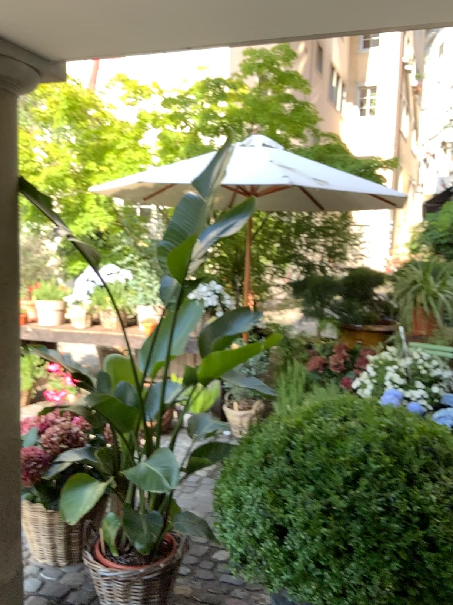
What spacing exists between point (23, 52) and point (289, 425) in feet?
4.99

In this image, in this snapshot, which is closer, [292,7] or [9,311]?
[292,7]

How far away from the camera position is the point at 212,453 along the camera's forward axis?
2267mm

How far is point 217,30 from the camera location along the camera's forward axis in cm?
171

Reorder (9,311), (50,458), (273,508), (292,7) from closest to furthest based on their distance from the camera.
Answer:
(292,7), (273,508), (9,311), (50,458)

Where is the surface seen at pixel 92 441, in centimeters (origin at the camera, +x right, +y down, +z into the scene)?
(-55, 57, 243)

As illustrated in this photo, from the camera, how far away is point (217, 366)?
2.12 meters

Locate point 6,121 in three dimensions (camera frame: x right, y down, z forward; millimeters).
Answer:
(-764, -626, 2050)

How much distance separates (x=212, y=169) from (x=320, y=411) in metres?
0.99

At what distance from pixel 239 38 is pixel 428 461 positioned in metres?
1.38

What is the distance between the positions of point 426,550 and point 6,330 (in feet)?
4.92

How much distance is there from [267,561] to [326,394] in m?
0.65

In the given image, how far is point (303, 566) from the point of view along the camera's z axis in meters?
1.72

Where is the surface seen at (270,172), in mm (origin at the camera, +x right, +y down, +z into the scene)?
(268, -795, 3616)

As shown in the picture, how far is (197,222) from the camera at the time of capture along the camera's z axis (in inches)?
95.0

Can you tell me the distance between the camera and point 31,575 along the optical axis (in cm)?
271

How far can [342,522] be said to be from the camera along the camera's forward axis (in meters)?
1.67

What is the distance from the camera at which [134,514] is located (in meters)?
2.26

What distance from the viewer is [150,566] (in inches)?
89.1

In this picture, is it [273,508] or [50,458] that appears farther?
[50,458]

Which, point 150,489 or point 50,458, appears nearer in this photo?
point 150,489

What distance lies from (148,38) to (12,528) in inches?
68.2

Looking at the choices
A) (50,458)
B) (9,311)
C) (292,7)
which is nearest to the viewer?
(292,7)
